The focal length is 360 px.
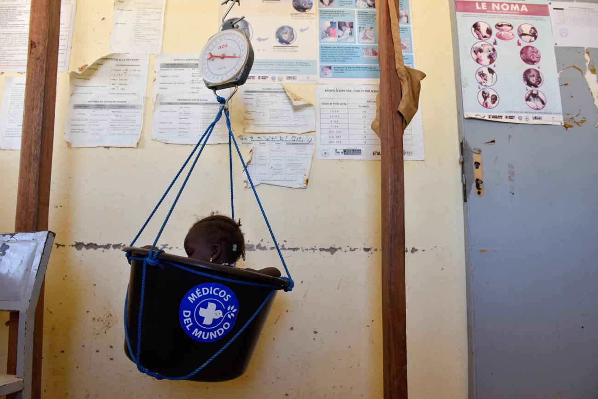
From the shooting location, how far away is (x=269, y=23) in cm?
143

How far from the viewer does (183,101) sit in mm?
1382

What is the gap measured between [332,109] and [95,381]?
1.30 m

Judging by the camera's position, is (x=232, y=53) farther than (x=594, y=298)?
No

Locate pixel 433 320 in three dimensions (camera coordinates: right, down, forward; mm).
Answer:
(487, 441, 1301)

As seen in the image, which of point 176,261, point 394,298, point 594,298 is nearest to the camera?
point 176,261

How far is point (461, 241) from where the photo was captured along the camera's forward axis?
1.34m

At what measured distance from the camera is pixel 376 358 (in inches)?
50.3

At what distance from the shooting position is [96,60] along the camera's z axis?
1.39m

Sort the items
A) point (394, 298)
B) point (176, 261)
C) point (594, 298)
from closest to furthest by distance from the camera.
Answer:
1. point (176, 261)
2. point (394, 298)
3. point (594, 298)

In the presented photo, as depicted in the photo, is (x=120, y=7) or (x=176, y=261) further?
(x=120, y=7)

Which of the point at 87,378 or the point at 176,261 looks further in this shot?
the point at 87,378

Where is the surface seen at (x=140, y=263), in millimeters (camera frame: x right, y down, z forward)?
(-355, 144, 801)

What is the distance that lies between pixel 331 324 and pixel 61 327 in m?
0.96

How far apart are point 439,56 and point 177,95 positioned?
1.05 metres

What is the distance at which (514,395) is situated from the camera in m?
1.25

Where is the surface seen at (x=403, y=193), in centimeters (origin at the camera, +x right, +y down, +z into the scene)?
(33, -2, 112)

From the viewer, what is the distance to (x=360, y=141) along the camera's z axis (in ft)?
4.52

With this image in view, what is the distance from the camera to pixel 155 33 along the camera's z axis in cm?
141

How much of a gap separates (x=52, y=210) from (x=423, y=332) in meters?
1.43

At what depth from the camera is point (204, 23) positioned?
142 centimetres

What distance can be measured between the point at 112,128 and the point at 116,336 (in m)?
0.76

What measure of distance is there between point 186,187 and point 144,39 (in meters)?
0.62
